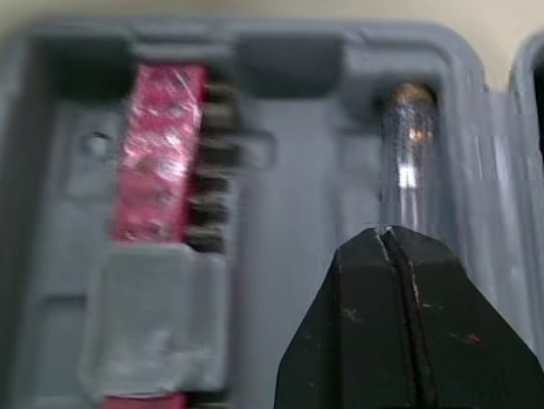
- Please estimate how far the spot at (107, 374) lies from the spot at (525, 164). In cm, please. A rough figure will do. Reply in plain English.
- A string stretched from the spot at (107, 374) to the spot at (525, 164) would measure 10 centimeters.
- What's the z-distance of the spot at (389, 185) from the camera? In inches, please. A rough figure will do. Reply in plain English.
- From the viewpoint of this photo, the spot at (389, 185) is 5 inches away.
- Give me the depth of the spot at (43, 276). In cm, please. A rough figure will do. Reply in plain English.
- From where the picture was taken, the spot at (43, 276) is about 13 centimeters away.
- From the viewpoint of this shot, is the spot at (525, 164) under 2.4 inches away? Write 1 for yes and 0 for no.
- 0
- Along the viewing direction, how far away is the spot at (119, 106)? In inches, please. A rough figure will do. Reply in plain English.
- The spot at (119, 106) is at a depth of 6 inches.
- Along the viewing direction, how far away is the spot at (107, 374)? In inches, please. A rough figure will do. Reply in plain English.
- The z-distance from the camera to the spot at (107, 374) is 5 inches.
